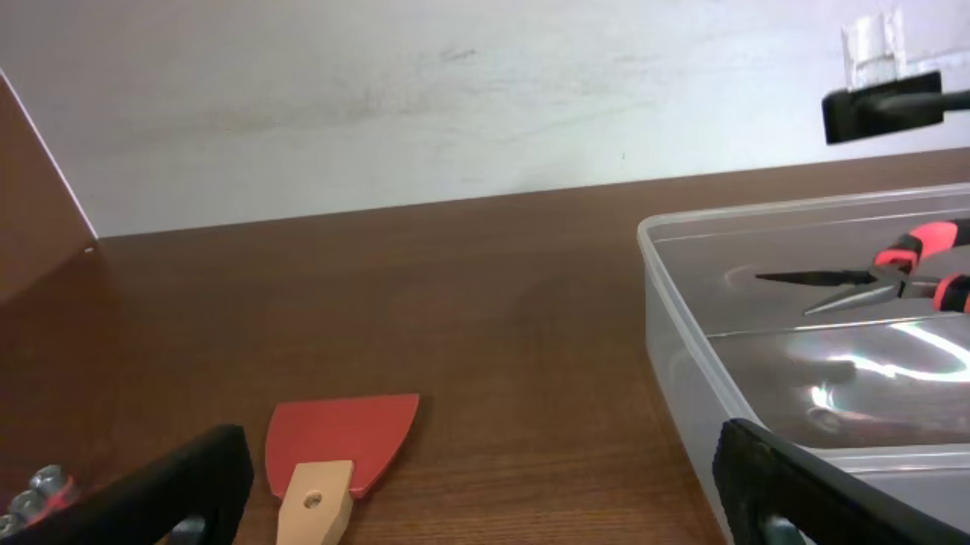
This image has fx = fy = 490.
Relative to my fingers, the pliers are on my right.
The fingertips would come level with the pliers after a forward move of 145 millimeters.
